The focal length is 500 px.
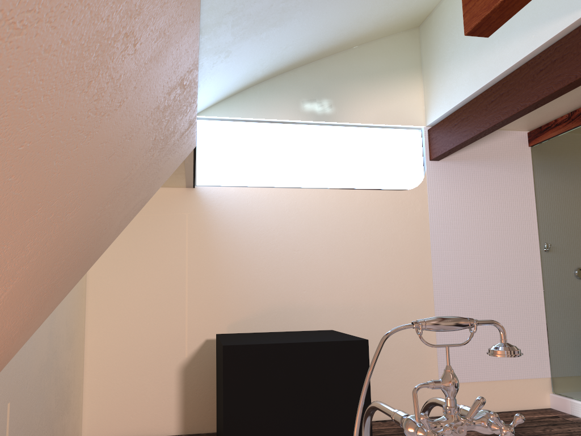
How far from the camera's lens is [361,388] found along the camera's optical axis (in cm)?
301

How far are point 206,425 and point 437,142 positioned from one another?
9.90 ft

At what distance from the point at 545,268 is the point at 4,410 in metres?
4.26

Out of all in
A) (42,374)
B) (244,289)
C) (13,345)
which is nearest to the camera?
(13,345)

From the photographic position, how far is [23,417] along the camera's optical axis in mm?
2419

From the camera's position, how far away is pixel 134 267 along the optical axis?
3.89m

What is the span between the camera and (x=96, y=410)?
148 inches

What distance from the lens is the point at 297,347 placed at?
2951mm

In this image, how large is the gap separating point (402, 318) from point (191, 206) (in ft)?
6.54

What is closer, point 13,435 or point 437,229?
point 13,435

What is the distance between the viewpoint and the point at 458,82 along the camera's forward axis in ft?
13.2

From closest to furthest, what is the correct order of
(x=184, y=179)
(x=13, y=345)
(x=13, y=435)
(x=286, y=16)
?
(x=13, y=345) < (x=13, y=435) < (x=286, y=16) < (x=184, y=179)

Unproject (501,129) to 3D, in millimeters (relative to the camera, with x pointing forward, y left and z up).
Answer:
(4682, -1963, 1009)

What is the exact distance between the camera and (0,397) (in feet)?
6.97

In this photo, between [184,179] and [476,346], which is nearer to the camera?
[184,179]

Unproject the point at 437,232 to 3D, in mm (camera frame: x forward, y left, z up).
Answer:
(4412, -1292, 50)

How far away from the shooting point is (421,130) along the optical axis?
4559 mm

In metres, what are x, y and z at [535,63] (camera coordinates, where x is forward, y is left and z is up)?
(3.13, -1.53, 1.09)

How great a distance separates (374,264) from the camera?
4.27m

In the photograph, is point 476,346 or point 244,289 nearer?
point 244,289

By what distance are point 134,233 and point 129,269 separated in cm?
28

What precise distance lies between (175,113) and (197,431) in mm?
3278

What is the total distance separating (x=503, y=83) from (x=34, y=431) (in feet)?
11.7
